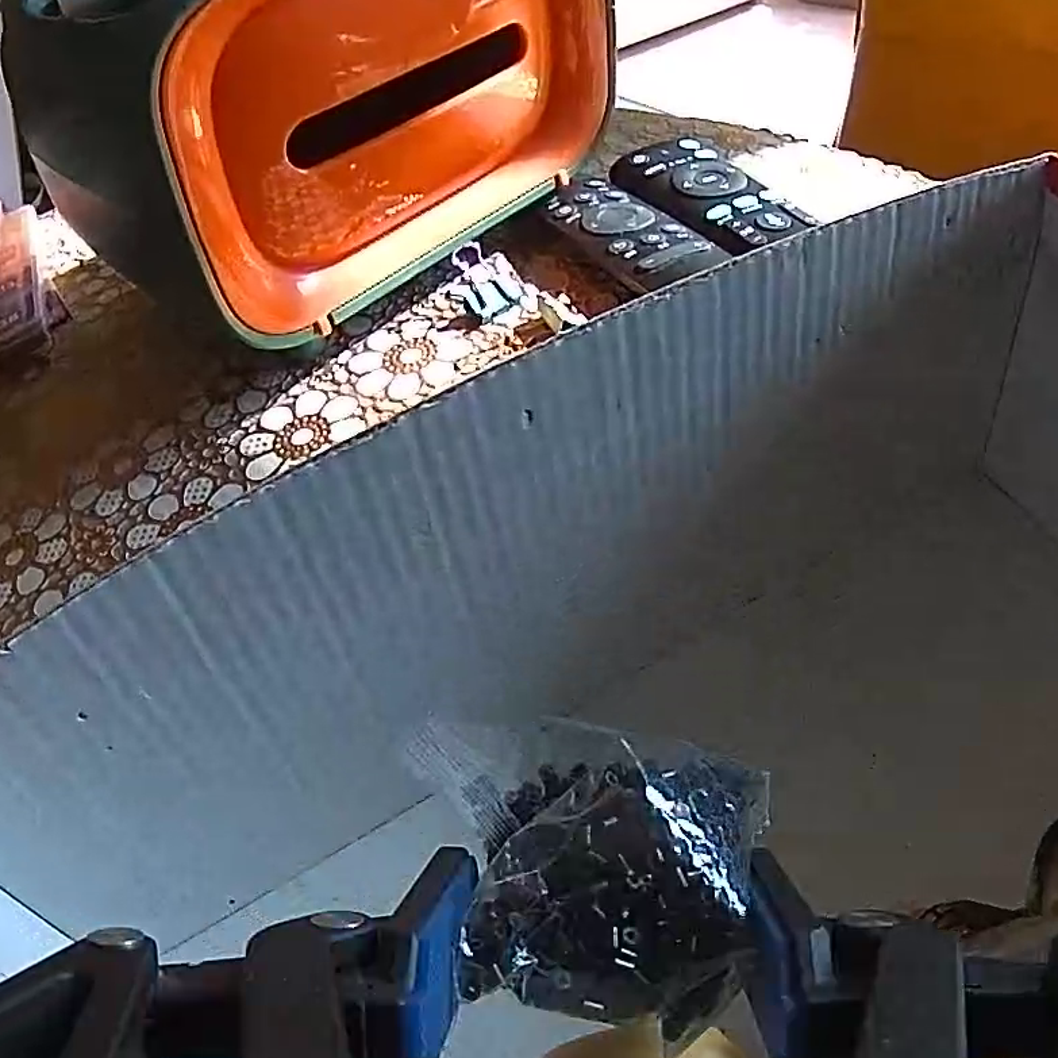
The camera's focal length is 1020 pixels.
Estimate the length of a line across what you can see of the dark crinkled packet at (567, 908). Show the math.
Actual size ≈ 4.1 cm
Opposite edges: (548, 1008), (603, 728)
Size in the image = √((603 - 548)² + (1008 - 728)²) = 285 px
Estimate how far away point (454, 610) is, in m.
0.198
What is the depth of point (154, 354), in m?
0.357
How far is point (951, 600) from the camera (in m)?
0.263
